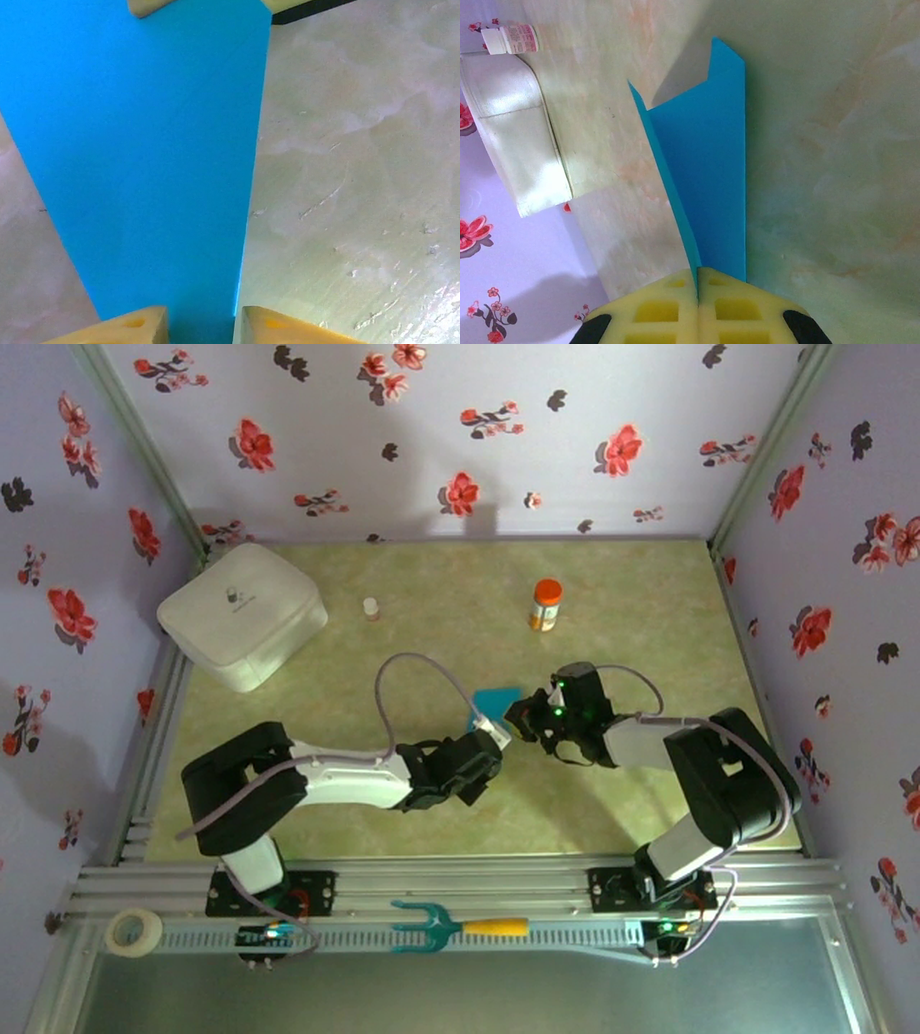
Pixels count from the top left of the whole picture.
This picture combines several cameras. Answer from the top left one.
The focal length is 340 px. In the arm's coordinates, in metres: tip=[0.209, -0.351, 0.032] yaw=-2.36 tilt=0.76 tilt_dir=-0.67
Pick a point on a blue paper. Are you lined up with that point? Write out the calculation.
Blue paper: pixel (139, 144)
Going straight down, the gripper lands at: (203, 301)
Error right in the picture ≈ -0.019 m
Error up in the picture ≈ 0.045 m
Picture right, in the arm's axes = (cos(yaw), sin(yaw)) = (cos(-2.36), sin(-2.36)) = (-0.710, -0.704)
Picture up, in the arm's axes = (-sin(yaw), cos(yaw)) = (0.704, -0.710)
Move = error right * picture right + error up * picture up = -0.019 * (-0.710, -0.704) + 0.045 * (0.704, -0.710) = (0.045, -0.019) m
Goal = tip + move = (0.209, -0.351) + (0.045, -0.019) = (0.254, -0.370) m
Length of the move = sqrt(0.045^2 + (-0.019)^2) = 0.049 m
Lined up (within 0.02 m)? 0.049 >= 0.02, so no
